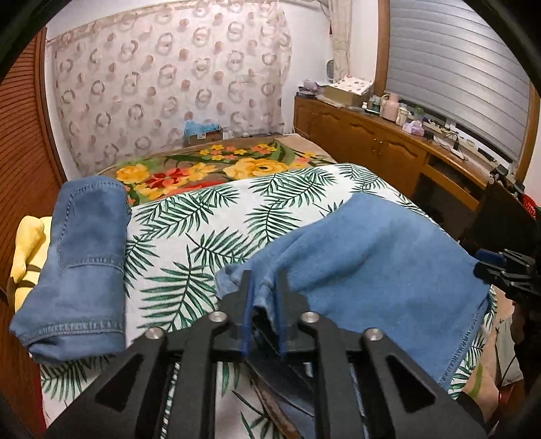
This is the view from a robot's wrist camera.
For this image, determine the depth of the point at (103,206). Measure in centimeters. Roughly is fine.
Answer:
Approximately 21 cm
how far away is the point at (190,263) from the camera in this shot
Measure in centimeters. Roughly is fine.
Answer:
Approximately 23 cm
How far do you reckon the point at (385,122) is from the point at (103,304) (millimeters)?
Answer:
Approximately 1697 mm
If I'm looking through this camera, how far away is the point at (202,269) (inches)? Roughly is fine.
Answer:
Approximately 9 in
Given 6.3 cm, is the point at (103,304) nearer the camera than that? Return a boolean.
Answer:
False
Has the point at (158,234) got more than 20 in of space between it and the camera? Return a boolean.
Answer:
False
